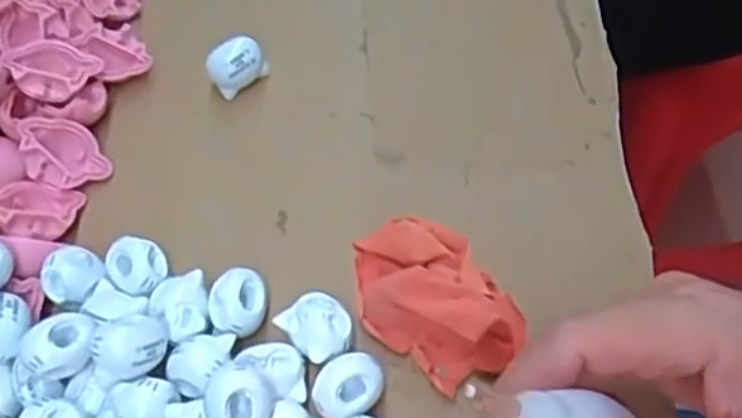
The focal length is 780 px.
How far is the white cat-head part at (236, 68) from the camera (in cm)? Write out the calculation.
Edges: (211, 82), (260, 46)
Physical size: about 2.8 cm
Size in the image = sqrt((260 - 211)^2 + (82 - 46)^2) = 61 px
Distance from the camera = focal length * physical size / size in the image = 780 * 2.8 / 61 = 35.8 cm
